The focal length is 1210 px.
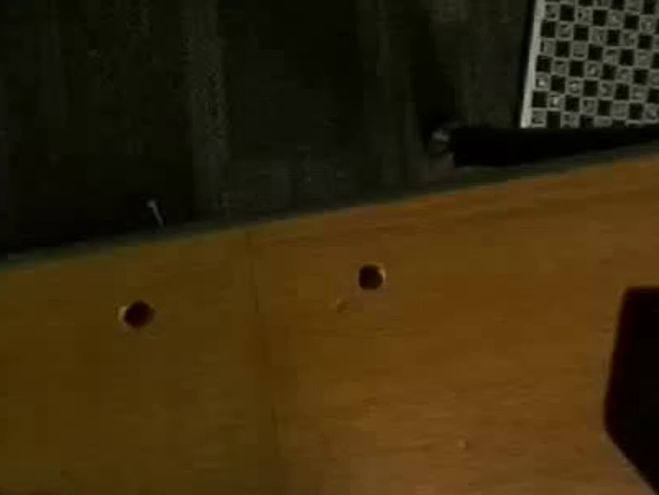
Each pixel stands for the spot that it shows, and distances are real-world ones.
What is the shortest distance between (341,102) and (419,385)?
1.017 metres

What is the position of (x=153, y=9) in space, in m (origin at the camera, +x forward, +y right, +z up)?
(1.338, -0.195, 0.268)

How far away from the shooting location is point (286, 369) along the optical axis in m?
0.419

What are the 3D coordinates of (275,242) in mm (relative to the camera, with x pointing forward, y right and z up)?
(413, -19, 2)

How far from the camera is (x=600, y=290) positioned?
1.492 ft

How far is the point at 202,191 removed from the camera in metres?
1.382

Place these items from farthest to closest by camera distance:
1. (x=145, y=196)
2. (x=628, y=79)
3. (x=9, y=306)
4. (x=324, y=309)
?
(x=628, y=79) > (x=145, y=196) > (x=324, y=309) > (x=9, y=306)

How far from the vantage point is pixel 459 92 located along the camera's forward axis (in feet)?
4.854

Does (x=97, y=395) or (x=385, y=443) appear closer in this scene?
(x=97, y=395)

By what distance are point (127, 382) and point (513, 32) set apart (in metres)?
1.170

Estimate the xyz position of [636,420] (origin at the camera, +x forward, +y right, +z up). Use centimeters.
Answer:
(16.8, 3.8, -2.2)

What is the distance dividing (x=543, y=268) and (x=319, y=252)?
81 mm

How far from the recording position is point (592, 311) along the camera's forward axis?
0.455 metres

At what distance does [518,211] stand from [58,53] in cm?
95.7

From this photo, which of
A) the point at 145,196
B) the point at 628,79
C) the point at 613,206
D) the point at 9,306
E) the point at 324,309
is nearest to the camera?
the point at 9,306

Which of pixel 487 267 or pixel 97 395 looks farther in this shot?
pixel 487 267

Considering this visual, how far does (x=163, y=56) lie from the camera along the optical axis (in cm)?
134.8

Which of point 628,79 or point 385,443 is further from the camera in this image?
point 628,79

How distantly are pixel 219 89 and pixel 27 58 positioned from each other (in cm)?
22.4

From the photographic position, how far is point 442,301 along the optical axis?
43.5 centimetres

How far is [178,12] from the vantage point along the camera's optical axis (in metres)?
1.348

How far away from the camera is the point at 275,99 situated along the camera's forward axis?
4.593 ft
